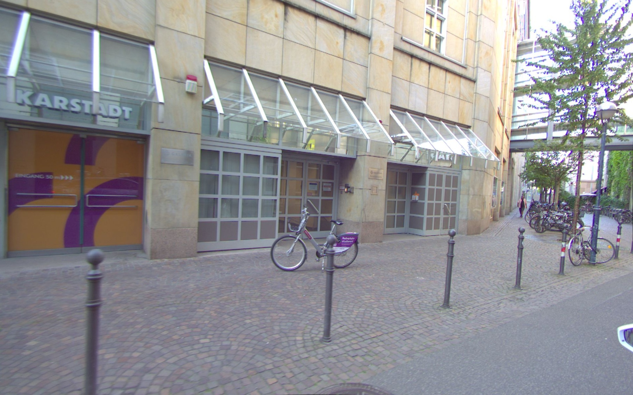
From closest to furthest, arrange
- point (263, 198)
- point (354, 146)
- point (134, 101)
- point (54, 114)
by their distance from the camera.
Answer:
point (134, 101) < point (54, 114) < point (263, 198) < point (354, 146)

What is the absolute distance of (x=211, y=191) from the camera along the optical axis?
712 cm

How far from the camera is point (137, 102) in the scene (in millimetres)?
5953

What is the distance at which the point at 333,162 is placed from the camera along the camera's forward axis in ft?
32.0

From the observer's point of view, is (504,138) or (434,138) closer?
(434,138)

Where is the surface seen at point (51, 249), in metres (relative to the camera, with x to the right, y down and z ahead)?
(-4.98, 0.89, 6.06)

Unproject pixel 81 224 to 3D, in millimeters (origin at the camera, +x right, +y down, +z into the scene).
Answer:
(-4599, 455, 6296)

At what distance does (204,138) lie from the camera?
6.84 m

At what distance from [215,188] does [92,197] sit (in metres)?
2.33

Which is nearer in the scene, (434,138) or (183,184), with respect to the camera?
(183,184)

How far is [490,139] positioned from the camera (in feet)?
47.9

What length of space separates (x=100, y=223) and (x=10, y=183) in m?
1.50

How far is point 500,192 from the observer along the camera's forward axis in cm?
2335

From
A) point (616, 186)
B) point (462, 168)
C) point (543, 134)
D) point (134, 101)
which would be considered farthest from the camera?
point (616, 186)

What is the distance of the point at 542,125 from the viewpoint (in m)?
23.2

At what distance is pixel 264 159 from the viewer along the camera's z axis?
7.84m

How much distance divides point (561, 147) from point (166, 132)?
22042 mm

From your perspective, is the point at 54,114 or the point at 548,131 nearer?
the point at 54,114

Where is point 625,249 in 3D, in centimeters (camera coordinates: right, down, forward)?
(979, 153, 1035)

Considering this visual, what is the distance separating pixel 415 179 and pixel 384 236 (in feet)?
8.66

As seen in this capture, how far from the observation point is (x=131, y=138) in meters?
6.69

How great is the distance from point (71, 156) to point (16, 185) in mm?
940

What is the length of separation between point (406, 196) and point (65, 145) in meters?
9.81
